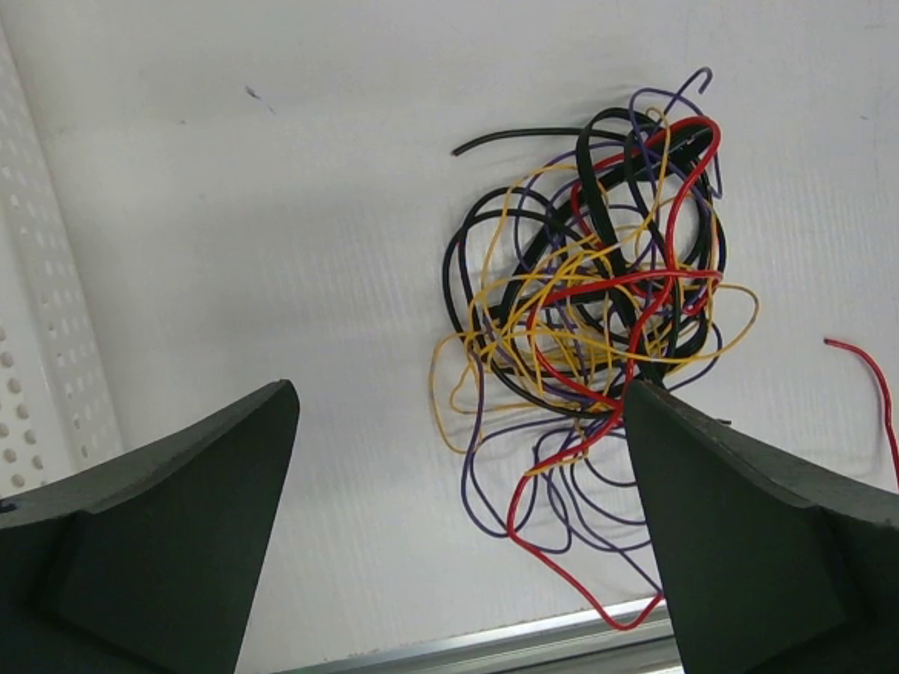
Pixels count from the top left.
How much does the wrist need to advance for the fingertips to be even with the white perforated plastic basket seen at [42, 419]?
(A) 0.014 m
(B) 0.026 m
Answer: A
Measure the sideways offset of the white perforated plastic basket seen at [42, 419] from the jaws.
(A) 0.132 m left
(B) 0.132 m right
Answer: A
